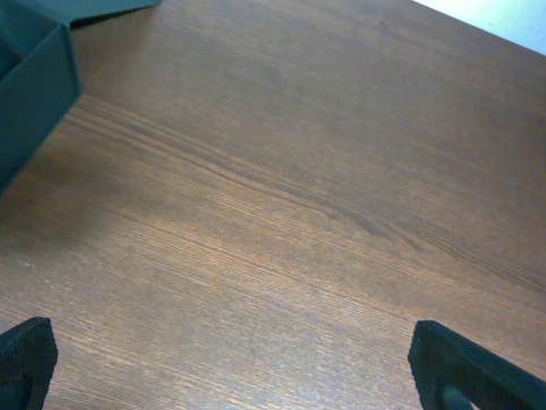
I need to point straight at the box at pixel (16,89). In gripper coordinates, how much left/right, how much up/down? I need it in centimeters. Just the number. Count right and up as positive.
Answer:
-15.8, 3.6
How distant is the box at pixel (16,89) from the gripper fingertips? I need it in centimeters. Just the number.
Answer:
26.0
